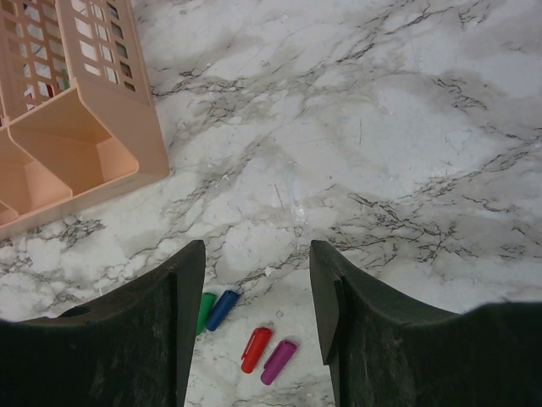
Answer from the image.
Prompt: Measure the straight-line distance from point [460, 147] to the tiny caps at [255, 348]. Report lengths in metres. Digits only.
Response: 0.22

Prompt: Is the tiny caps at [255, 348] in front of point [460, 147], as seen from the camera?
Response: No

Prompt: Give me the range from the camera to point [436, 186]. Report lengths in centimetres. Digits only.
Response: 24

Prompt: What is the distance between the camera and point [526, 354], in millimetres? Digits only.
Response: 32

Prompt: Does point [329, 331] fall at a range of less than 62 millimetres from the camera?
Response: No

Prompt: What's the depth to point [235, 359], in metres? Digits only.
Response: 0.30

